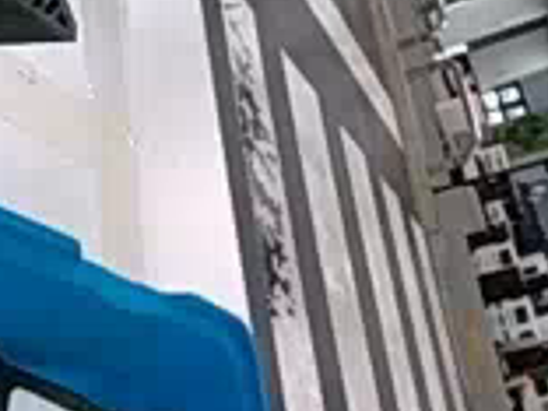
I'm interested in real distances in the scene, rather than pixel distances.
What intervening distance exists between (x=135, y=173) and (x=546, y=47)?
8.060 meters

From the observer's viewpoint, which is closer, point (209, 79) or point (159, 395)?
point (159, 395)

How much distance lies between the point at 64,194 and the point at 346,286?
3382 millimetres

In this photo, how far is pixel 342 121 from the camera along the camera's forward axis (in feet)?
16.105

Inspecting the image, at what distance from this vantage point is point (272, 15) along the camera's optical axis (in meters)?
4.037

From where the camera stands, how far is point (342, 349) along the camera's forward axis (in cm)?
345.2

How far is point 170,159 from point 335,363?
279.0 centimetres

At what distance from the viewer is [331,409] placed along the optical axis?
10.143 feet

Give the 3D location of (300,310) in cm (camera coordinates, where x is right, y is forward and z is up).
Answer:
(11.2, 306.1, -42.7)

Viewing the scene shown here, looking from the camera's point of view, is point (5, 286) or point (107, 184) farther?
point (107, 184)

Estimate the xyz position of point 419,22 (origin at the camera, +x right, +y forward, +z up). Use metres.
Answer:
(1.534, 7.960, 1.901)

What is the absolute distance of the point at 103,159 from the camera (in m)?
0.519

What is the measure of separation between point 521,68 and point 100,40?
26.197ft

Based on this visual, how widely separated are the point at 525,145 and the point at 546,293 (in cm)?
226.1

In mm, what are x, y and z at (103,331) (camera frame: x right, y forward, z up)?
(-80, 372, -61)

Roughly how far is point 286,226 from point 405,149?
4.224 meters

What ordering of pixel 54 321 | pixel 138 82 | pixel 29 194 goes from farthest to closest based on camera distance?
1. pixel 138 82
2. pixel 29 194
3. pixel 54 321

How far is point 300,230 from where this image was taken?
336.2 centimetres

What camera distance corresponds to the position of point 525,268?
9090 millimetres

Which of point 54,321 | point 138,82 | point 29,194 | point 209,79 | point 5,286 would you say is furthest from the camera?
point 209,79

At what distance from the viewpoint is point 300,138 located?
12.434 ft

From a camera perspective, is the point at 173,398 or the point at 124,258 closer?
the point at 173,398

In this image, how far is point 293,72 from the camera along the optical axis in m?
4.094
